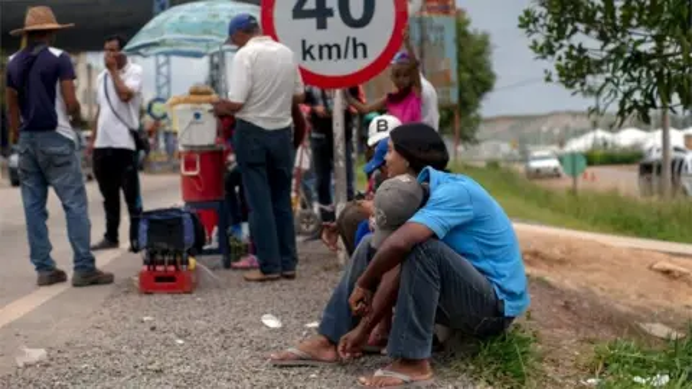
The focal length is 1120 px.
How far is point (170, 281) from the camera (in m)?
7.36
